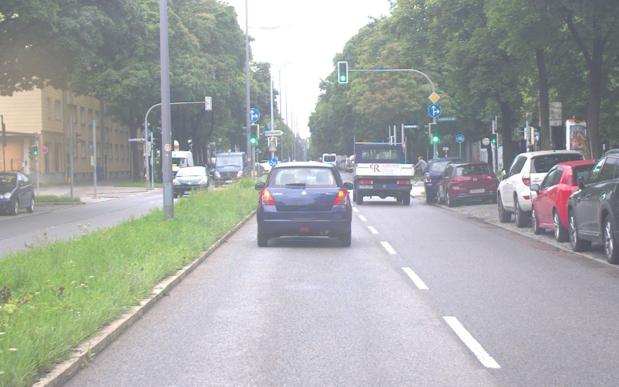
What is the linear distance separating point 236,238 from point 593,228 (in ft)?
21.9

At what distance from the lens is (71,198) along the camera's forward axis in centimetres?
5514

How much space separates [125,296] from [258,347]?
5.64 ft

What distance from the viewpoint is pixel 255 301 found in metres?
14.1

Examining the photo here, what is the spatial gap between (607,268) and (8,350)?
12728mm

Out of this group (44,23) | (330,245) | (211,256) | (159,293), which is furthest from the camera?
(44,23)

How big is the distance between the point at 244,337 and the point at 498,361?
2356 millimetres

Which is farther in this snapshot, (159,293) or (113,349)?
(159,293)

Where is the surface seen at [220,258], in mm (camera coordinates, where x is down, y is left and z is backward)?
(988, 1360, -20147)

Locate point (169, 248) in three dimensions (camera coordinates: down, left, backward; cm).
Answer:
(73, 186, -1744)

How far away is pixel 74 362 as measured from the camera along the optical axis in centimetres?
908

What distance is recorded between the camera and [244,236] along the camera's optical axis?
26.0 m

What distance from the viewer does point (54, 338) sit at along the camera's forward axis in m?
8.75

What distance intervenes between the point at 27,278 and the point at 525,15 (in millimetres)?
21772

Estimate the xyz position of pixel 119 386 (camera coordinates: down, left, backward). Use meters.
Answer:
(1.28, 1.27, -8.78)

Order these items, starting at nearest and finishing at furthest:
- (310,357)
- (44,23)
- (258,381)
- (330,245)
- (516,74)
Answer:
(258,381), (310,357), (330,245), (516,74), (44,23)

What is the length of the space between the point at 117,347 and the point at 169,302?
127 inches

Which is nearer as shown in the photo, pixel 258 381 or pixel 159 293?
pixel 258 381

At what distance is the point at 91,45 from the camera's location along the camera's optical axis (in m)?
46.8

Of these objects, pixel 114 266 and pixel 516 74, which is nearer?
pixel 114 266

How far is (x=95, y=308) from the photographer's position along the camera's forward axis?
10.7 m

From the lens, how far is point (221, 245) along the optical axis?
21.3 m

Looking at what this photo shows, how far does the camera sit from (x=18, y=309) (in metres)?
10.5
